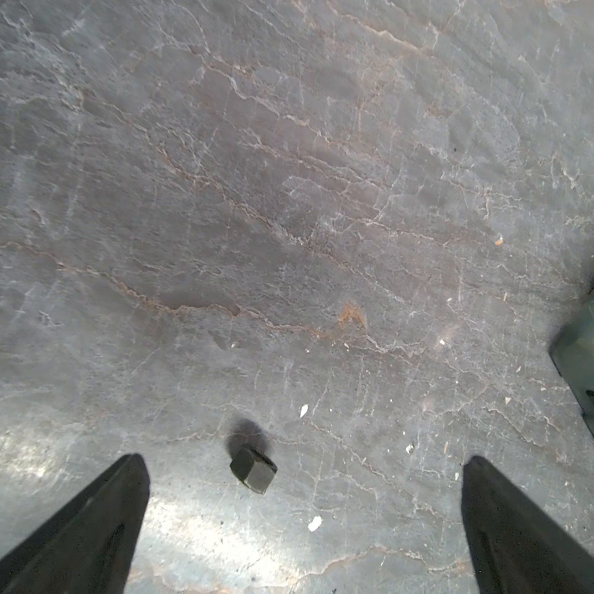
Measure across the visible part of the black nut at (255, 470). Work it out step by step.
Real size ≈ 2.0 cm
Endpoints: (234, 456), (270, 481)
Apparent size = sqrt((270 - 234)^2 + (481 - 456)^2) = 44 px
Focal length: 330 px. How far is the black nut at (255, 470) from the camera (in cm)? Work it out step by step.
Depth = focal length * real size / apparent size = 330 * 2.0 / 44 = 15.0 cm
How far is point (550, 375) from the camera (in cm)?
27.0
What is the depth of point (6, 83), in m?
0.141
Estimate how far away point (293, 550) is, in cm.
18.1
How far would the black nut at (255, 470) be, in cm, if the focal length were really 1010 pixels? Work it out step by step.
Depth = focal length * real size / apparent size = 1010 * 2.0 / 44 = 45.9 cm
